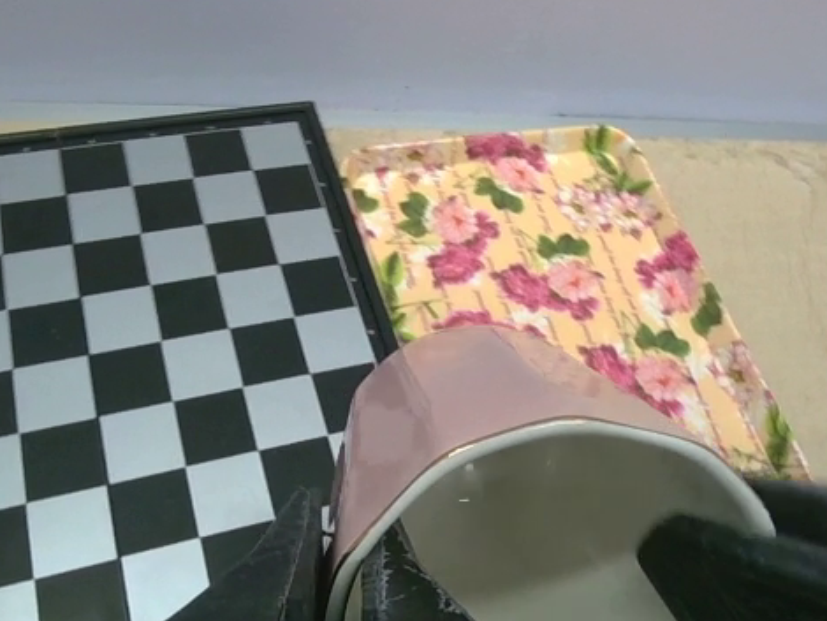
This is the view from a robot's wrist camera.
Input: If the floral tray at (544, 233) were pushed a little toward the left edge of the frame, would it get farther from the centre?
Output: no
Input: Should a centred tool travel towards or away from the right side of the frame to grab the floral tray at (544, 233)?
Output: towards
